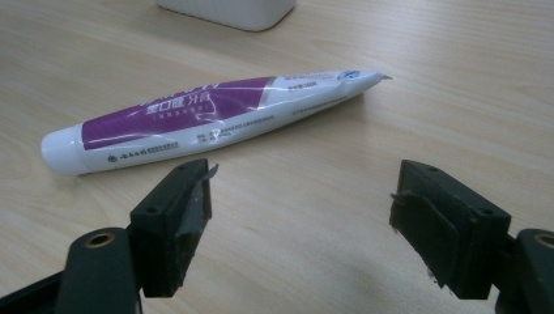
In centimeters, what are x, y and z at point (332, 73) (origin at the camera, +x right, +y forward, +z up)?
(3.3, 16.6, 4.8)

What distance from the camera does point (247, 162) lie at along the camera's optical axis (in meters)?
0.17

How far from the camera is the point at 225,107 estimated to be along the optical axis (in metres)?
0.16

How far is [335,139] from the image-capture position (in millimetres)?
174

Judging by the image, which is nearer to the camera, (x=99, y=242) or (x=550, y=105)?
(x=99, y=242)

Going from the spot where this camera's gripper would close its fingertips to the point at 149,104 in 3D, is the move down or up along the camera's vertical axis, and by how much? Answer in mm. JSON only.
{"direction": "up", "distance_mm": 37}

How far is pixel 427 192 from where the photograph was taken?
80mm

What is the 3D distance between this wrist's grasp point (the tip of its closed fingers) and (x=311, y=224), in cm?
4.3

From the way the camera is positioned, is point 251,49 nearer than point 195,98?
No

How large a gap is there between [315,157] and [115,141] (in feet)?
0.37

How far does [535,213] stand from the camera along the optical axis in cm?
13.7

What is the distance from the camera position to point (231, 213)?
0.15 meters

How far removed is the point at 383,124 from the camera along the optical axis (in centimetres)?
17.7

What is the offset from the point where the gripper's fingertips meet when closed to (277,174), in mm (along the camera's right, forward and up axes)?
(-8, 51, -4)

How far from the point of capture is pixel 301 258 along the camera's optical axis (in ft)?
0.44

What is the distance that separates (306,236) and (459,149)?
102mm

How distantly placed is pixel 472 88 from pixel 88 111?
0.27 meters

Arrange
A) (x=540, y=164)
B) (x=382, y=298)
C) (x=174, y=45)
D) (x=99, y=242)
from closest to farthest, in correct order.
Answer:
(x=99, y=242) → (x=382, y=298) → (x=540, y=164) → (x=174, y=45)

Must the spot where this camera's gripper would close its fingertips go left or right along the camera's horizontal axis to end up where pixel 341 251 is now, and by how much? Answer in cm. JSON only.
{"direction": "right", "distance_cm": 2.2}

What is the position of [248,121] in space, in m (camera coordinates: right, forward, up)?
(-0.016, 0.162, 0.020)

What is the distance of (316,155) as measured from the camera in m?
0.17

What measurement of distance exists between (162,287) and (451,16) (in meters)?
0.28

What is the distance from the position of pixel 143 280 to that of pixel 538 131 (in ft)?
0.70

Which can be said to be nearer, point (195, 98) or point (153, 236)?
point (153, 236)

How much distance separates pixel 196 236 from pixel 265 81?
0.345 ft

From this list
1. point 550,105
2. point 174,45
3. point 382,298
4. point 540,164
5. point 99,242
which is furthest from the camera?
point 174,45

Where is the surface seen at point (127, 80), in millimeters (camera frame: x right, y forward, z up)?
(-119, 226, 61)
